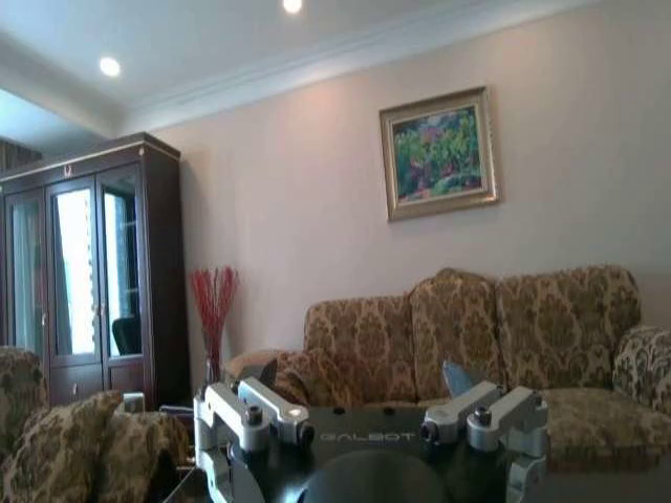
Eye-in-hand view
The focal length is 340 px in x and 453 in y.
Estimate depth: the spot at pixel (x=346, y=205). Reply in plain English.
Somewhere near 2.60 meters.

Any idea how far the spot at pixel (x=652, y=227) is from the spot at pixel (x=458, y=240)? Reply in plain English.
Around 1.14 meters.

What's the range from the camera to the spot at pixel (x=458, y=240)? Reply in plain English.
About 2.39 meters from the camera.

Tell me whether the spot at pixel (x=238, y=328) is closer to the camera than the spot at pixel (x=483, y=170).
no

How far are the spot at pixel (x=410, y=144) and the spot at pixel (x=346, y=205) from each other? Reply in plain English.
~0.58 meters

Range to the spot at pixel (x=652, y=227)? Reply in plain English.
Approximately 2.10 meters.

If I'm looking through this camera, how far away is the spot at pixel (x=138, y=147)? Reply in plain English.
Maybe 2.56 meters.

Tell me the distance between the spot at pixel (x=483, y=170) and the spot at pixel (x=138, y=147). Reply in plain English.
I'd say 2.53 meters.

